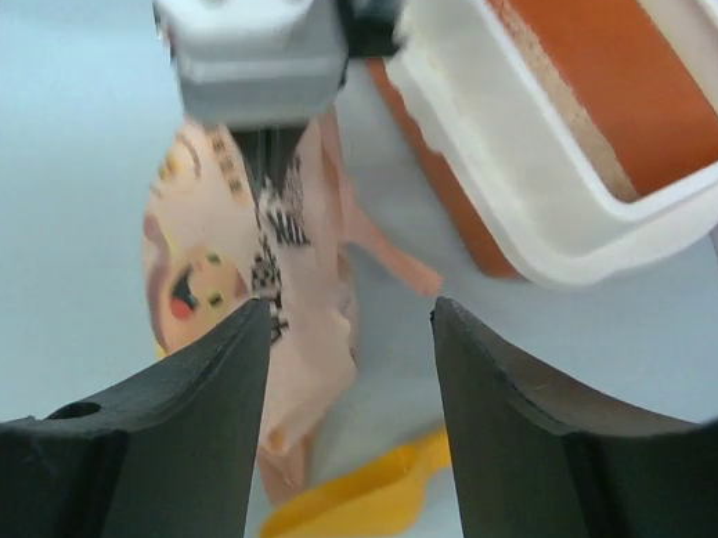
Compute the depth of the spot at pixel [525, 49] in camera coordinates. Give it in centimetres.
Approximately 58.0 cm.
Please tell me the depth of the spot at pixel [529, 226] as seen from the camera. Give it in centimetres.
Approximately 37.6 cm.
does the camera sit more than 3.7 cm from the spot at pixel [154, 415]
Yes.
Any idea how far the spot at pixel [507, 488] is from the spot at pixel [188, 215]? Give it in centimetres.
Approximately 27.7 cm.
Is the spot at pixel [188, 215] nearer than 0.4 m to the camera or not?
Yes.
